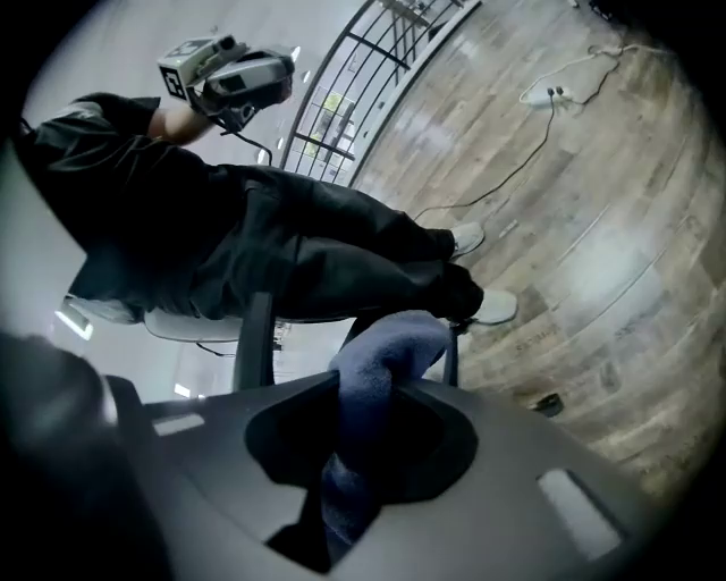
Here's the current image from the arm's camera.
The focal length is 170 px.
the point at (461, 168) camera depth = 71.3 cm
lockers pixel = Not found
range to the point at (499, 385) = 42.4 cm
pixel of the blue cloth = (383, 354)
